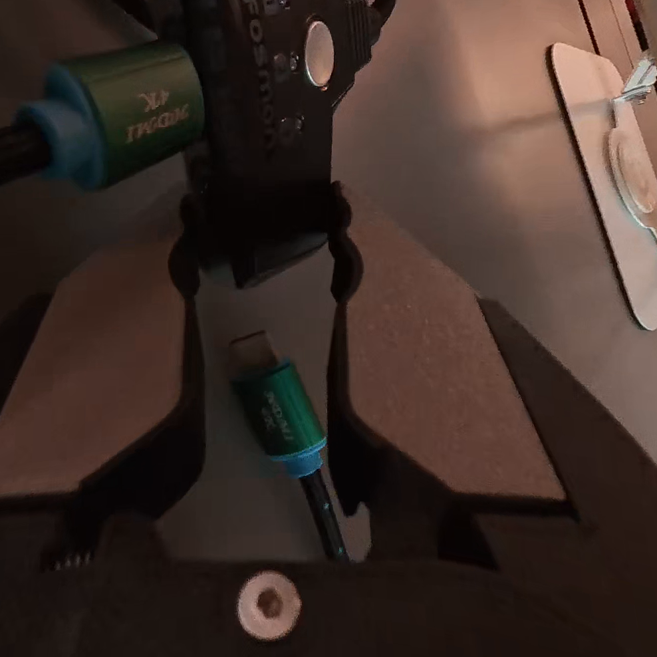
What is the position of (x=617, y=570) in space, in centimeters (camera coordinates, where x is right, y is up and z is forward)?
(3.0, -2.4, 6.6)

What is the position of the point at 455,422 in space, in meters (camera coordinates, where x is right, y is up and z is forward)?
(0.016, -0.011, 0.078)

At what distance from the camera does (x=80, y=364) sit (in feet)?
0.26

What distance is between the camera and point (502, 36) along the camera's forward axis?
341mm

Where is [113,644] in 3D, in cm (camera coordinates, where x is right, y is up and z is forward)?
(-1.9, -2.7, 5.1)

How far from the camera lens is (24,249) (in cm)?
12.0

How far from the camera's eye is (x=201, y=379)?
8.0cm

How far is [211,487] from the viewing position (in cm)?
15.2

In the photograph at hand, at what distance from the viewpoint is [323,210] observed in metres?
0.13

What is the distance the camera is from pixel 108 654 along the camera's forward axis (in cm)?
5.0

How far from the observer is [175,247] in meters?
0.10

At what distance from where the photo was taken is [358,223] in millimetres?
114
